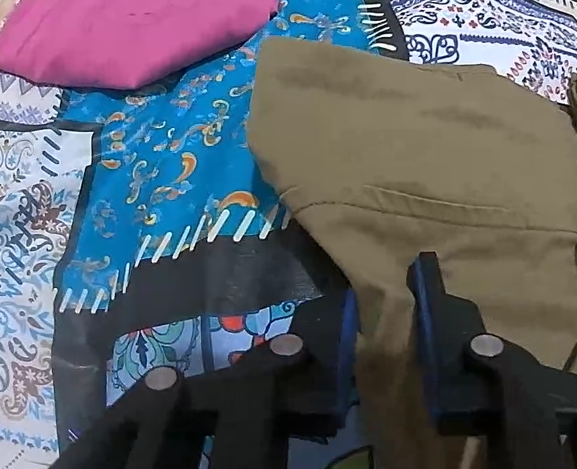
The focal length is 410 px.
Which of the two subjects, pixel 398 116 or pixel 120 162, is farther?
pixel 120 162

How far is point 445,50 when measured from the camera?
175 millimetres

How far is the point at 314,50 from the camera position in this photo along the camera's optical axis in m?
0.14

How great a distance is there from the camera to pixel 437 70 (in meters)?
0.15

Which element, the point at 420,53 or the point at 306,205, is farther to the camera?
the point at 420,53

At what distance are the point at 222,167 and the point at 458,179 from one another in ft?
0.32

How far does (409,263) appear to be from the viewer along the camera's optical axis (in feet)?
0.39

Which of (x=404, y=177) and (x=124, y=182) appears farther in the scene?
(x=124, y=182)

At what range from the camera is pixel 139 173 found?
0.22 m

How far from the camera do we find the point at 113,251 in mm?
210

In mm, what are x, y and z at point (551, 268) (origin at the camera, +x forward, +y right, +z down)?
(118, 86, 15)

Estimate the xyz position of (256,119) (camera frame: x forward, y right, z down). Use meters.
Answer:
(0.139, -0.012, -0.039)

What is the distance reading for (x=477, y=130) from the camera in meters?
0.14

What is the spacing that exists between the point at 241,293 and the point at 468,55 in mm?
153

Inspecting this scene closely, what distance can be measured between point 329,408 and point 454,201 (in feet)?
0.27

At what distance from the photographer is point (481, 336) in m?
0.08

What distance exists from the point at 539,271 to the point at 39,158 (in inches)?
11.16

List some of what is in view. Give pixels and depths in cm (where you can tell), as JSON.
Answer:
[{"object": "patchwork bedspread", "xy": [150, 167]}, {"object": "khaki pants", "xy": [452, 167], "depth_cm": 13.0}]
